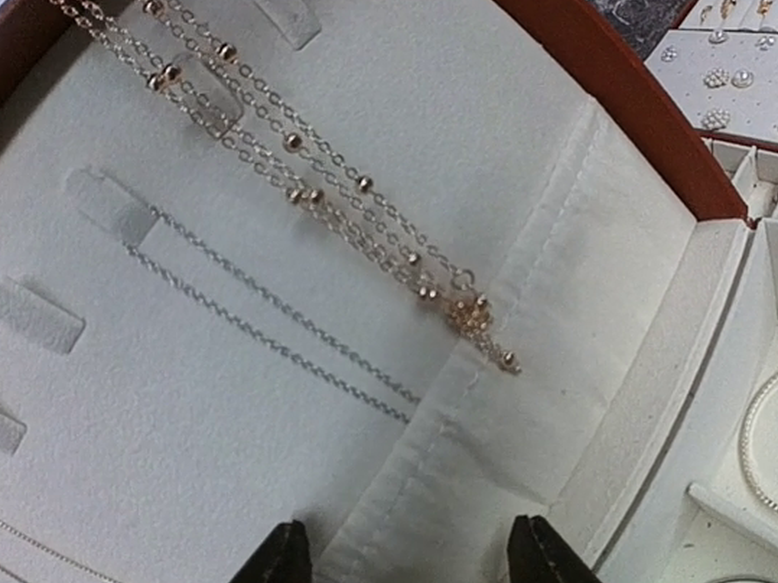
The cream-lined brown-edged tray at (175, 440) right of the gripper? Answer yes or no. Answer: no
